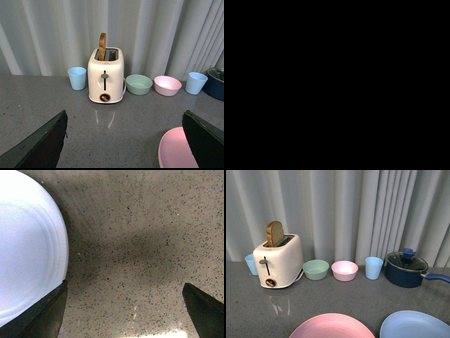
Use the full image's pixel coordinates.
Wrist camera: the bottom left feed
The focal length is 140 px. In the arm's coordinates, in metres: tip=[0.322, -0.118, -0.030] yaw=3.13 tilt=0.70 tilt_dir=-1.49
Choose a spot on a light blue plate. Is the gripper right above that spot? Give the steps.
Light blue plate: at (28, 246)
Where the gripper would land: (123, 284)
Offset right in the image ≈ -0.120 m
Offset up in the image ≈ 0.045 m
Image right, in the arm's axes = (cos(yaw), sin(yaw)) = (cos(3.13), sin(3.13)) = (-1.000, 0.012)
Image up, in the arm's axes = (-sin(yaw), cos(yaw)) = (-0.012, -1.000)
Move = offset right × image right + offset up × image up = -0.120 × (-1.000, 0.012) + 0.045 × (-0.012, -1.000) = (0.119, -0.046) m
Goal = tip + move = (0.322, -0.118) + (0.119, -0.046) = (0.441, -0.164) m
Distance to move = √(0.119² + (-0.046)²) = 0.128 m
Lined up (within 0.02 m)? 0.128 ≥ 0.02, so no
